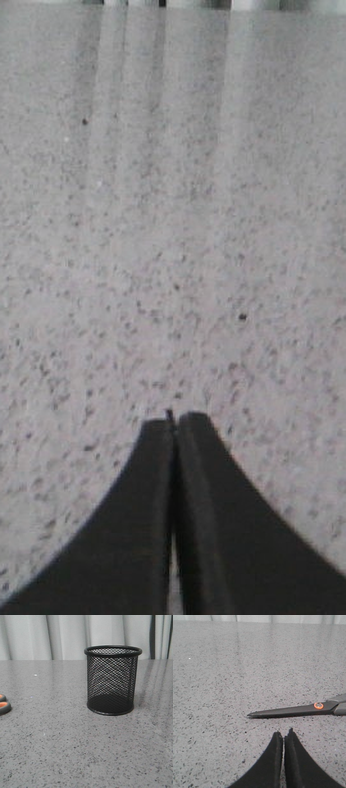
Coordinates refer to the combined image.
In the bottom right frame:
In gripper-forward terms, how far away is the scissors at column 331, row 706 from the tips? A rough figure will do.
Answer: Approx. 91 mm.
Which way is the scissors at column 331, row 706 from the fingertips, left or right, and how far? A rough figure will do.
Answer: Right 56 mm.
